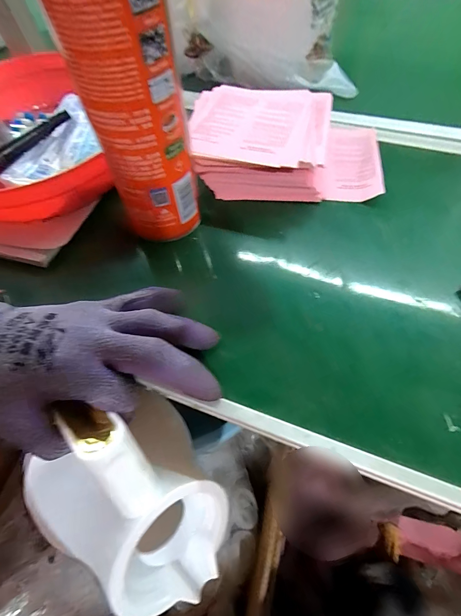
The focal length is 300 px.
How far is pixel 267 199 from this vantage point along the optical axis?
0.964 ft

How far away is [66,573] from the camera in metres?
0.37

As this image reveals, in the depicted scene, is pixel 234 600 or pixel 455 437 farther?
pixel 234 600

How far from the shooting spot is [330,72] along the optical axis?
1.255 feet

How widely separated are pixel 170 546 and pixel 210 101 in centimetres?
40.9

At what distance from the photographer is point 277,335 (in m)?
0.21

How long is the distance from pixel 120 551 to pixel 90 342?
125 millimetres

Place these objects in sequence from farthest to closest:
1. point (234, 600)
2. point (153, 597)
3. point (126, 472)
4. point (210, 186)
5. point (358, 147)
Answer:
point (234, 600), point (358, 147), point (210, 186), point (153, 597), point (126, 472)

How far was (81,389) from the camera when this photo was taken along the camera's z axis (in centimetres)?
17.5

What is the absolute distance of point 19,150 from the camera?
1.023ft

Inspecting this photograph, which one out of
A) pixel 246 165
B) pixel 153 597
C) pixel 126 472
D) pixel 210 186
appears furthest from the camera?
pixel 210 186

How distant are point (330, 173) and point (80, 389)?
29.9 centimetres

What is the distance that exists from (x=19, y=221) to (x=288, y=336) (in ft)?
0.86

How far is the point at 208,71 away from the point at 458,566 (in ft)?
2.62

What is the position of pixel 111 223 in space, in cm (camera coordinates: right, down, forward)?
(-11.2, -7.9, 28.2)

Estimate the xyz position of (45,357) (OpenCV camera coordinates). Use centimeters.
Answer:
(-10.5, 2.8, 16.9)

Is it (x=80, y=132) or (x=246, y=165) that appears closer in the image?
(x=246, y=165)

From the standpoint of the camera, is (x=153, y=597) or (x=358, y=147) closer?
(x=153, y=597)

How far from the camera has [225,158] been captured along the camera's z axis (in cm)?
25.7

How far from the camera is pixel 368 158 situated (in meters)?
0.32

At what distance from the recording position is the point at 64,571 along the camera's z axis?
370 millimetres

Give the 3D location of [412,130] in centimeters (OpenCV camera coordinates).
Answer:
(20.9, -20.4, 34.5)

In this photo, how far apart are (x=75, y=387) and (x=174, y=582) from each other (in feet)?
0.55
